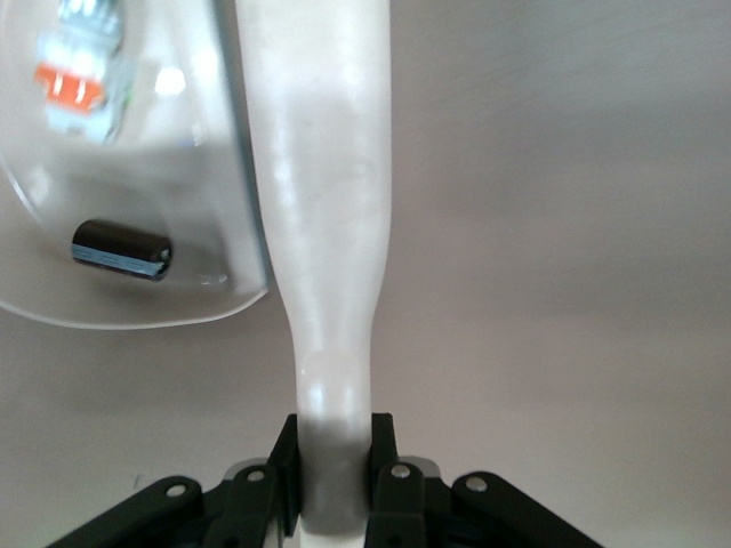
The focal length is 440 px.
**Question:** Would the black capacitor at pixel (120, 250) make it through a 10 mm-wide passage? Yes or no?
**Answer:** No

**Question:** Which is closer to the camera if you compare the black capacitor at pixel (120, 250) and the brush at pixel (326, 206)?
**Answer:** The brush

